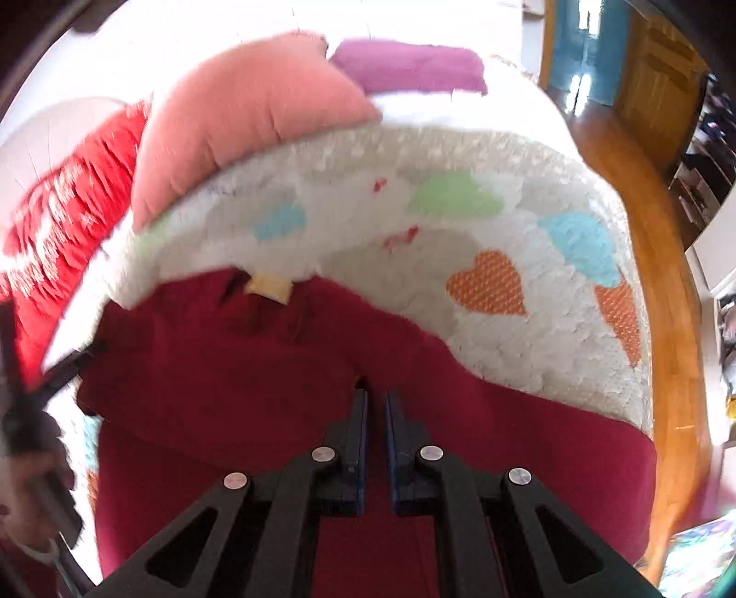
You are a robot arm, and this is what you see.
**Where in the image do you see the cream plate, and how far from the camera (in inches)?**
Not in view.

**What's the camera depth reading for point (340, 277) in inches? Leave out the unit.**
8.5

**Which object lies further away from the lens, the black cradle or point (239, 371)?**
No black cradle in this image.

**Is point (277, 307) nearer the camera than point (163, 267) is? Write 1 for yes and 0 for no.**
1

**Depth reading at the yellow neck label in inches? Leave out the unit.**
8.6

